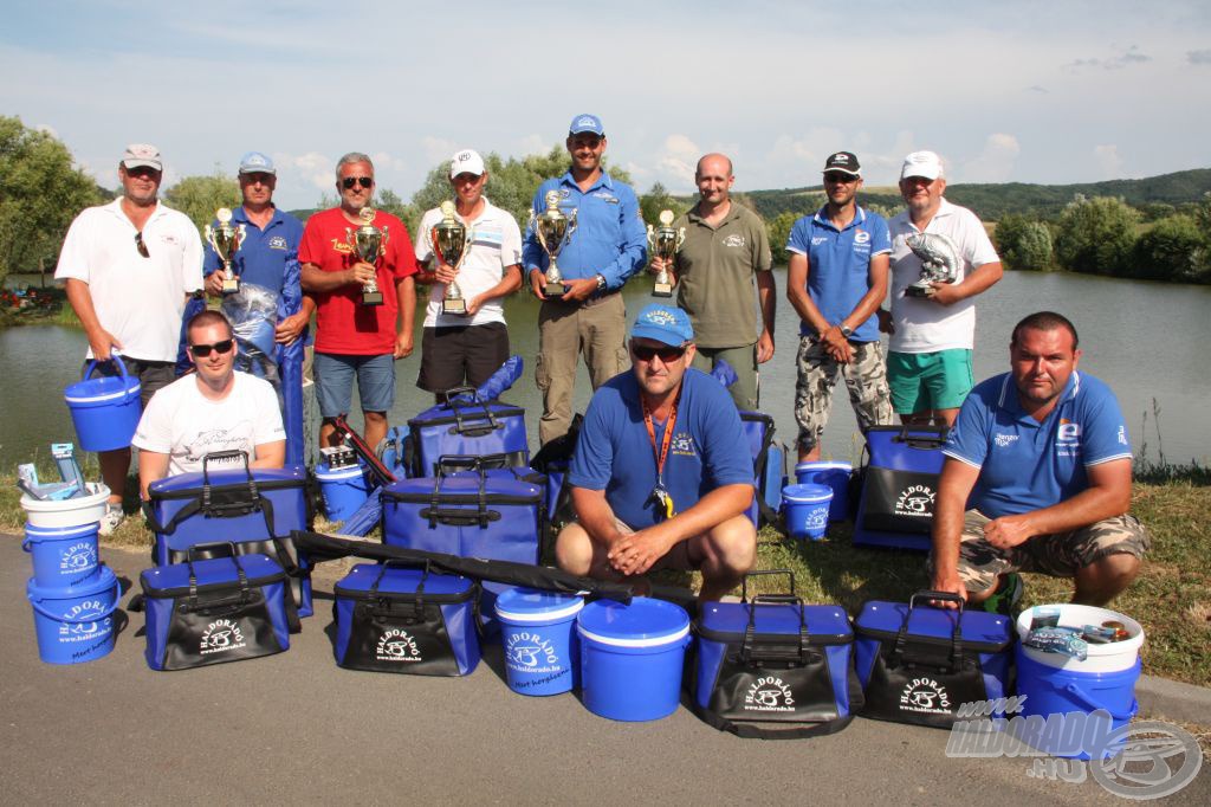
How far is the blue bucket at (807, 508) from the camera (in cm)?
507.8
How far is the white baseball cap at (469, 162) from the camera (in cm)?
586.3
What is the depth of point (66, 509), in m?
3.824
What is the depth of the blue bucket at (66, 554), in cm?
383.4
